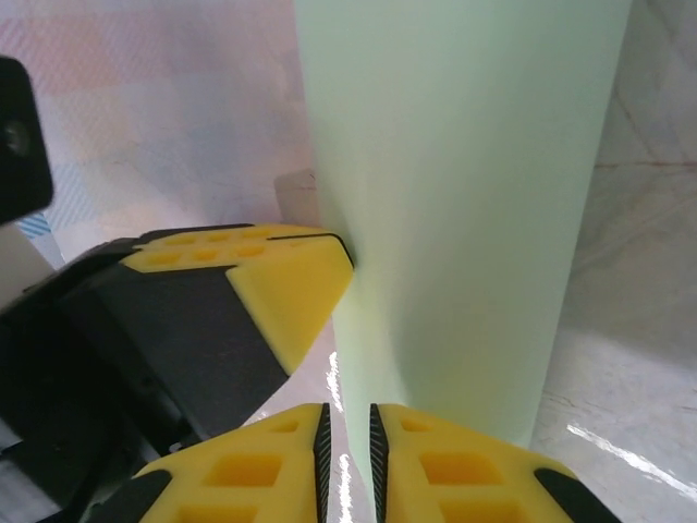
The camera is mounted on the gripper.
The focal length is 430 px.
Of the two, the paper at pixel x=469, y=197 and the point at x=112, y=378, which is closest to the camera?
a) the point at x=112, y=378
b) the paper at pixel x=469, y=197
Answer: b) the paper at pixel x=469, y=197
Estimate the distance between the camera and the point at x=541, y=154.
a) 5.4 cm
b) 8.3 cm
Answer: b) 8.3 cm
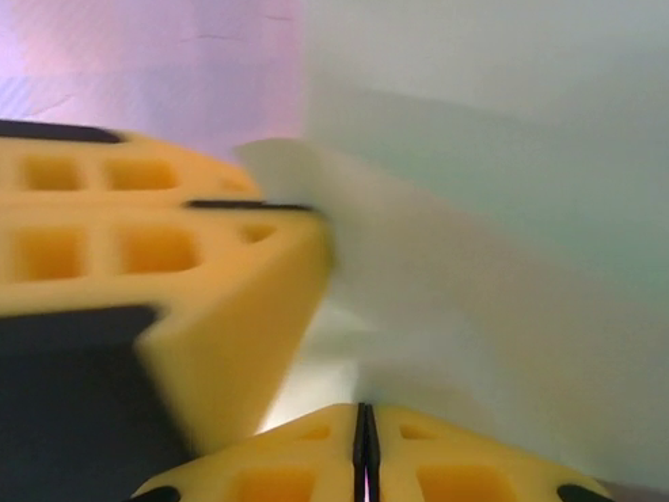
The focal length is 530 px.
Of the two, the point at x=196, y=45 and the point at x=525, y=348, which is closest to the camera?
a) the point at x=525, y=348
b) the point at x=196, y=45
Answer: a) the point at x=525, y=348
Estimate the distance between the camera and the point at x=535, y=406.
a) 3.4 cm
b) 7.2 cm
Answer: b) 7.2 cm
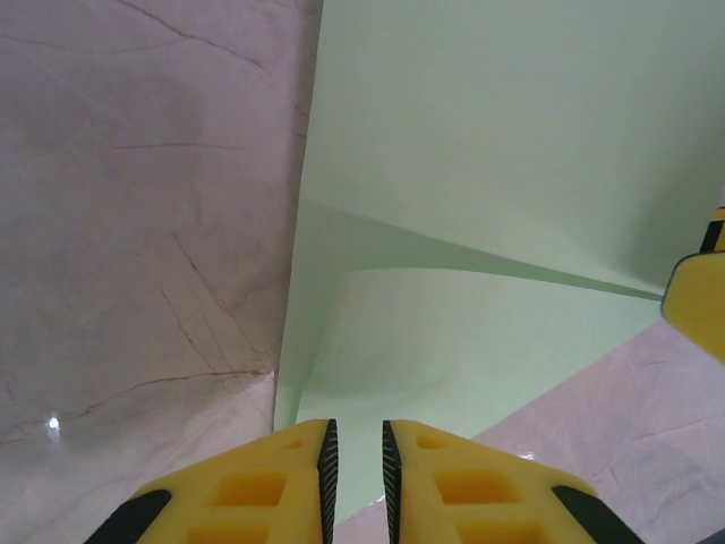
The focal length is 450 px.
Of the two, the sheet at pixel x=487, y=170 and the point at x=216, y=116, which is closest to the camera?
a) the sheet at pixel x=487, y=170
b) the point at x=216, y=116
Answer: b) the point at x=216, y=116
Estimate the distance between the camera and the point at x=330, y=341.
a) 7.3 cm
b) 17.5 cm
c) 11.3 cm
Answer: c) 11.3 cm
